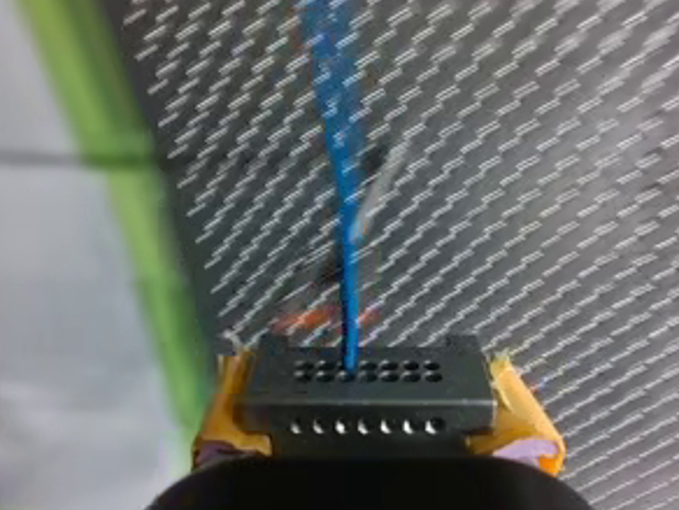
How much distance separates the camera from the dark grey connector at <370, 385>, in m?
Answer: About 0.12 meters.
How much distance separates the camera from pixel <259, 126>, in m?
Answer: About 0.41 meters.
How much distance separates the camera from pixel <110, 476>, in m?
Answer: About 0.65 meters.
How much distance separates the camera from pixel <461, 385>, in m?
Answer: About 0.12 meters.
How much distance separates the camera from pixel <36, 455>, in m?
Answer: About 0.67 meters.
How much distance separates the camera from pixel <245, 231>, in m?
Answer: About 0.45 meters.
